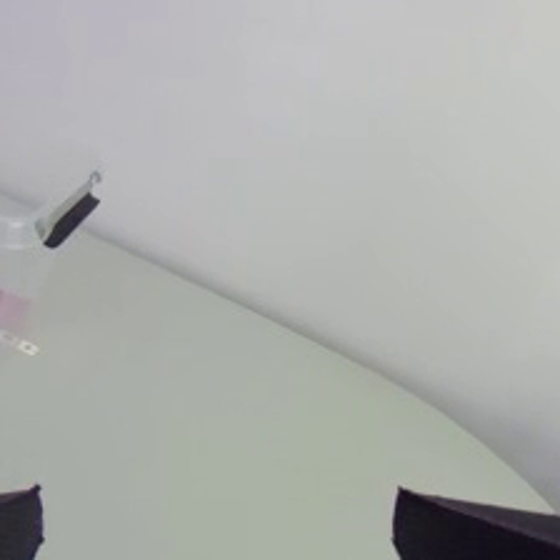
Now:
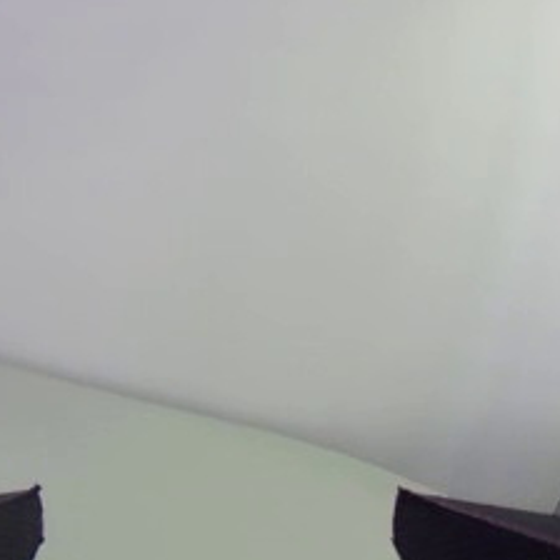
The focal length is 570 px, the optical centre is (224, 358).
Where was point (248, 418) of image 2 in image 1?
[368, 358]
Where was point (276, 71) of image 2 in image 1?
out of view
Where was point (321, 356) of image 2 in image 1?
[461, 315]
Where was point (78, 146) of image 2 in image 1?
[244, 24]
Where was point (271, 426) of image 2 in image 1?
[389, 371]
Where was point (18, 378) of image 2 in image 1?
[132, 269]
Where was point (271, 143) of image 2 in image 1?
[468, 74]
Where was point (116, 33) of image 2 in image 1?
out of view
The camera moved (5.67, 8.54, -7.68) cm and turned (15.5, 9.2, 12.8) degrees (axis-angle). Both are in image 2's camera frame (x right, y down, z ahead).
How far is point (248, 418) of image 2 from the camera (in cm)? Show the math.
Match in image 1: (368, 358)
Lens distortion: small
Corrected for the turn = (368, 358) rotated by (-15.5, -9.2, -12.8) degrees = (290, 490)
Parallax in y = 490 - 418 = 72 px
Pixels from centre = 490 - 358 = 132 px
Depth = (focal length * move down - pixels from centre * move ahead) / parallax = (570 * 8.54 - 132 * (-7.68)) / 72 = (4867.8 - (-1013.76)) / 72 = 5881.56 / 72 = 81.7 cm
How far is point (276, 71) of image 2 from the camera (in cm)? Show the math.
Match in image 1: out of view, so can't triangulate
Depth ≈ 69.4 cm
